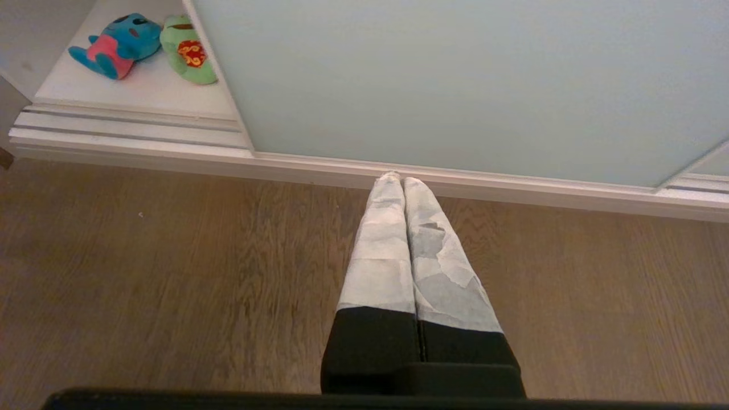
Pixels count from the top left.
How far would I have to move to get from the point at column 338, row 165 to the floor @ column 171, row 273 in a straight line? 37.8cm
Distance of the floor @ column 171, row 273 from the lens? 69.0cm
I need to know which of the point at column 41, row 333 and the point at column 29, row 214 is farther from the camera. the point at column 29, row 214
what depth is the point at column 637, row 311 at 69.6cm
